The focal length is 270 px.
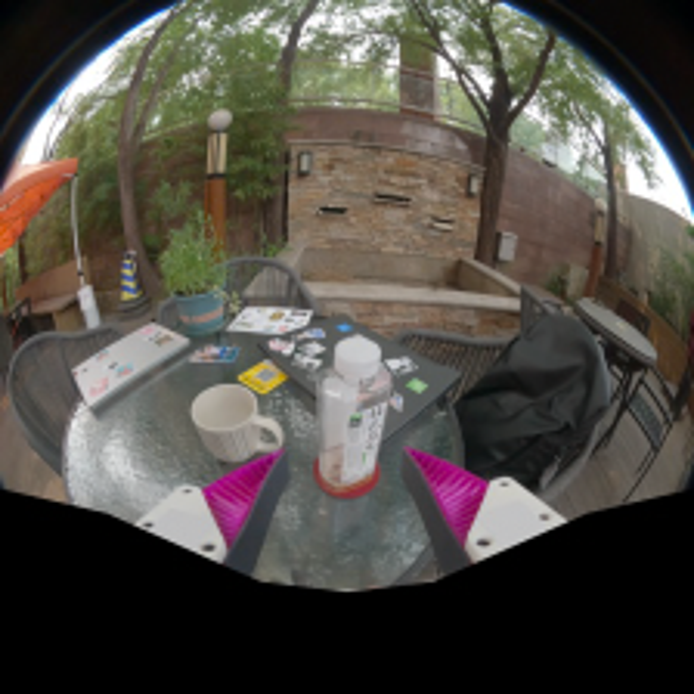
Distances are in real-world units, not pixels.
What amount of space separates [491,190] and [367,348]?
3.573m

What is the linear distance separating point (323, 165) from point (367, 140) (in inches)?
23.52

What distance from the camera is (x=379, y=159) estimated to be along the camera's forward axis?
2.547m

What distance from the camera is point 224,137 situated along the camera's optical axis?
5.666 ft

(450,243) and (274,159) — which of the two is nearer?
(274,159)

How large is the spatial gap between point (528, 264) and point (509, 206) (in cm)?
96.1

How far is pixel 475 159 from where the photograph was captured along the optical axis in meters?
2.546

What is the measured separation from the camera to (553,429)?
297mm

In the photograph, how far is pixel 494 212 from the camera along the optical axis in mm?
2750

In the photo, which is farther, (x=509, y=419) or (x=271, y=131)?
(x=271, y=131)

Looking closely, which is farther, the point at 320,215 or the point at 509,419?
the point at 320,215

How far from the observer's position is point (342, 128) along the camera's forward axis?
233.4 centimetres

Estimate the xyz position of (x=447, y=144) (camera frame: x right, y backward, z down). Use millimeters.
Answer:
(1218, -2451, -2479)

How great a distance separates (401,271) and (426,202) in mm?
921

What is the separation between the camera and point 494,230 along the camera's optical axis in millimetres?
2880

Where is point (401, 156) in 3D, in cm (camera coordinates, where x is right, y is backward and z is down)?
(61.0, -253.5, -219.7)

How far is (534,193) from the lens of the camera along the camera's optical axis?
2.704 meters
